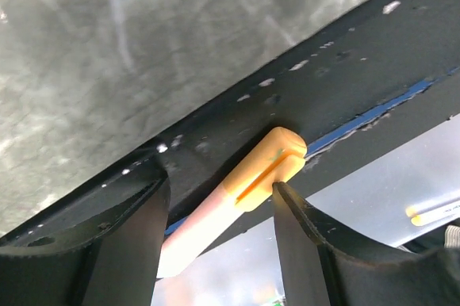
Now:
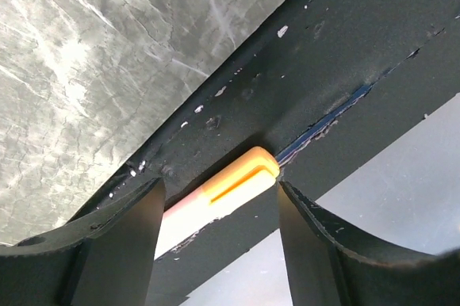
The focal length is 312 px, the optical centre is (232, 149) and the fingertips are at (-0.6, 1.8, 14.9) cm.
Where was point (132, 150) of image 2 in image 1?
[171, 121]
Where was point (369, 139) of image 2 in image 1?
[400, 133]
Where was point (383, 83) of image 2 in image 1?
[442, 81]
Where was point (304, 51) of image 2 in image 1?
[392, 35]
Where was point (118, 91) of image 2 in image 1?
[185, 45]
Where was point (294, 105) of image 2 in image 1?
[356, 91]
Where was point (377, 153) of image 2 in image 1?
[394, 148]
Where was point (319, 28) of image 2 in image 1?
[421, 12]
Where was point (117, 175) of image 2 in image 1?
[140, 149]
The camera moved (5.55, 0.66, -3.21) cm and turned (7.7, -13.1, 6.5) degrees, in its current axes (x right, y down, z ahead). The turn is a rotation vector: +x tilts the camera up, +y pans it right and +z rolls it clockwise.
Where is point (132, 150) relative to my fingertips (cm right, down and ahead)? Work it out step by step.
Match in image 1: (171, 121)
Lens distortion: small
With the camera's turn undone = (171, 121) rotated by (-7.7, 13.1, -6.5) degrees = (243, 166)
Shift in x = 243 - 132 = 111 px
Pixels from centre = 243 - 232 = 11 px
Depth = (focal length × move right - pixels from centre × move ahead) / shift = (312 × 5.55 - 11 × (-3.21)) / 111 = (1731.6 - (-35.31)) / 111 = 1766.91 / 111 = 15.9 cm
Right of the camera = (x - centre x) × depth / focal length = (132 - 232) × 15.9 / 312 = -5.1 cm
Down from the camera = (y - centre y) × depth / focal length = (150 - 149) × 15.9 / 312 = 0.1 cm
Offset = (right, down, depth) - fingertips = (-5.1, 0.1, 15.9) - (-0.6, 1.8, 14.9) = (-4.5, -1.7, 1.0) cm
Between the fingers? no
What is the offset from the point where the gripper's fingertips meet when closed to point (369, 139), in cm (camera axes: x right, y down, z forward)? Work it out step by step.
Match in image 1: (400, 133)
Lens distortion: small
With the camera's turn undone = (400, 133) rotated by (-7.7, 13.1, -6.5) degrees = (505, 149)
Shift in x = 505 - 369 = 136 px
Pixels from centre = 505 - 232 = 273 px
Depth = (focal length × move right - pixels from centre × move ahead) / shift = (312 × 5.55 - 273 × (-3.21)) / 136 = (1731.6 - (-876.33)) / 136 = 2607.93 / 136 = 19.2 cm
Right of the camera = (x - centre x) × depth / focal length = (369 - 232) × 19.2 / 312 = 8.4 cm
Down from the camera = (y - centre y) × depth / focal length = (139 - 149) × 19.2 / 312 = -0.6 cm
Offset = (right, down, depth) - fingertips = (8.4, -0.6, 19.2) - (-0.6, 1.8, 14.9) = (9.0, -2.4, 4.3) cm
Between the fingers? no
